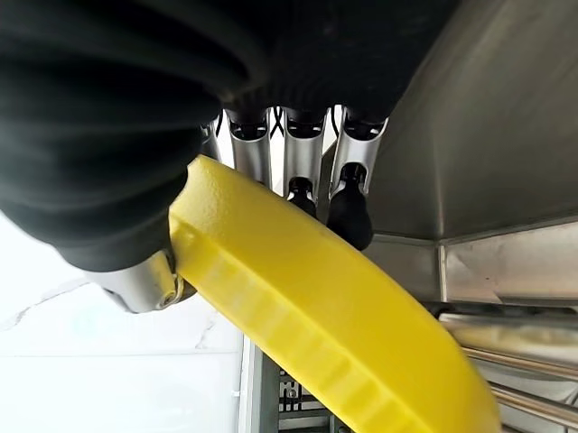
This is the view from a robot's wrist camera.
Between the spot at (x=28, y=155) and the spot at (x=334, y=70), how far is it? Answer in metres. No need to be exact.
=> Around 0.07 metres
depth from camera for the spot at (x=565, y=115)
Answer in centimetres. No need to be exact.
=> Around 14 centimetres
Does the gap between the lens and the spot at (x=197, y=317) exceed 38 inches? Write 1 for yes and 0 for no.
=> 0
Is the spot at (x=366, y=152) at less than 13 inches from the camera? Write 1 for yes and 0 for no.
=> 1
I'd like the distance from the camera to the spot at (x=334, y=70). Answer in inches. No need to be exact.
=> Around 3 inches
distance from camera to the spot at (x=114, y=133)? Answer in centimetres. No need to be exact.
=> Around 4 centimetres
